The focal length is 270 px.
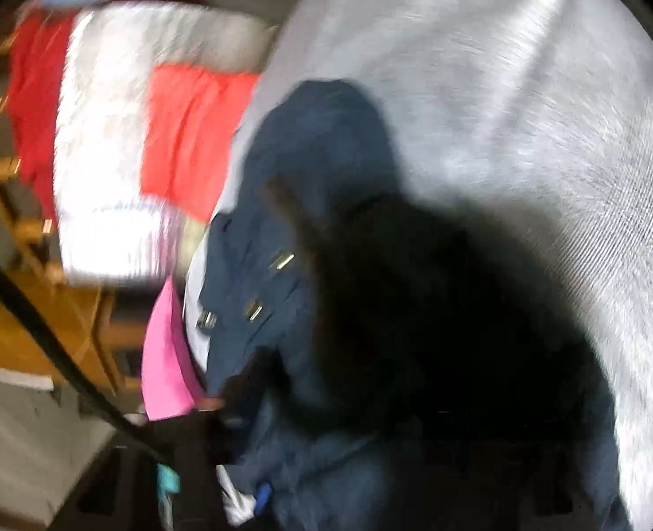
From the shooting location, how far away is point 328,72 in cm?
17.3

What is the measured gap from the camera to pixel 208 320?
0.289 m

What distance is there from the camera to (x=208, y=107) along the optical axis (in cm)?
48.1

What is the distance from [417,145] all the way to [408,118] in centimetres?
1.5

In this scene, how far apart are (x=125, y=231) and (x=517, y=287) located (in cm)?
99.5

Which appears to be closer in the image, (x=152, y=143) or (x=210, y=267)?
(x=210, y=267)

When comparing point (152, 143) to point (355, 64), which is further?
point (152, 143)

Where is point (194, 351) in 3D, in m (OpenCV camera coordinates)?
(-0.298, 0.190, 0.539)

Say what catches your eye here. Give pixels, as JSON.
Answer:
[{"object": "black cable", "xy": [29, 314]}]

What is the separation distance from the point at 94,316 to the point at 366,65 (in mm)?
1079

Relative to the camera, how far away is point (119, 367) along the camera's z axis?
31.18 inches

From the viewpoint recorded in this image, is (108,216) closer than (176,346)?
No

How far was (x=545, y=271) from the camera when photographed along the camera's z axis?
0.218 feet

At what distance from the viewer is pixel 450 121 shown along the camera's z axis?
0.305ft

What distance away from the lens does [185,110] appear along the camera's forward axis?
1.625 ft

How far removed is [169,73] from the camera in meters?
0.462

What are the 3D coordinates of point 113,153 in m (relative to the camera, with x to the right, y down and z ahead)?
(-0.619, -0.339, 0.564)

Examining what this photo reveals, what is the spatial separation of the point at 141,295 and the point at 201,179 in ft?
2.090
